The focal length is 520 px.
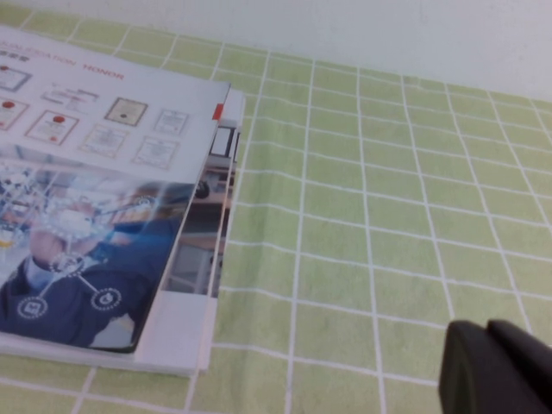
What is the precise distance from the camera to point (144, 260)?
30.4cm

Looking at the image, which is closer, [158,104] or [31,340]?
[31,340]

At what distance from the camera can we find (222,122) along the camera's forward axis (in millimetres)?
441

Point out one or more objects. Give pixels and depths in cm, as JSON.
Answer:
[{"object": "mat", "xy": [362, 216], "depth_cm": 40.7}]

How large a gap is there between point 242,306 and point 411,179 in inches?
8.85

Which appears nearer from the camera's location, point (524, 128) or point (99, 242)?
point (99, 242)

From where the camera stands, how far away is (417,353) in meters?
0.319

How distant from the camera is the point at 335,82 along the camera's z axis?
1.913 ft

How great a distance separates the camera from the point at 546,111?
64.2cm

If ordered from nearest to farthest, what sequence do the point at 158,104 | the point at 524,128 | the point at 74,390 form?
1. the point at 74,390
2. the point at 158,104
3. the point at 524,128

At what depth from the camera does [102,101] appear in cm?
41.7

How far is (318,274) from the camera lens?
34.8cm

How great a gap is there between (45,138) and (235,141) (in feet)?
0.463

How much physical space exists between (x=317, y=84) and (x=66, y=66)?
256 millimetres

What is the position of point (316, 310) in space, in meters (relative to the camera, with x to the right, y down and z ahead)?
(0.026, 0.057, 0.324)

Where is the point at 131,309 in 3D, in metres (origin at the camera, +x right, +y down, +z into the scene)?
(-0.076, 0.047, 0.277)

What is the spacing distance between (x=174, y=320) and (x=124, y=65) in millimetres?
279

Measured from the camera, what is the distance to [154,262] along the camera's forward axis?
0.996ft
